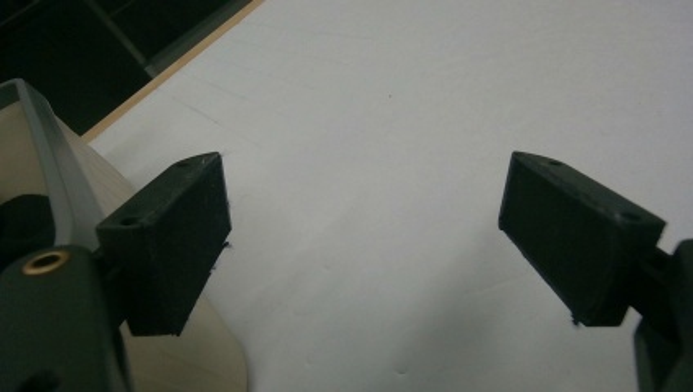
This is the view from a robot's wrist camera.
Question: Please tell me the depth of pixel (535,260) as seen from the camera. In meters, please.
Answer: Roughly 0.090m from the viewpoint.

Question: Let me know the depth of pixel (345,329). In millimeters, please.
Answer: Maybe 141mm.

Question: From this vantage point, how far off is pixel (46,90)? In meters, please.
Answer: Roughly 1.288m from the viewpoint.

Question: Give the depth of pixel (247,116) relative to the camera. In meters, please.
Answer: 0.271m, roughly.

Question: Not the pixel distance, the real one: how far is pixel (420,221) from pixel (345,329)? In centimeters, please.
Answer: The distance is about 5.6cm.

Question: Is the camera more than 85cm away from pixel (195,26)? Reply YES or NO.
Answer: YES

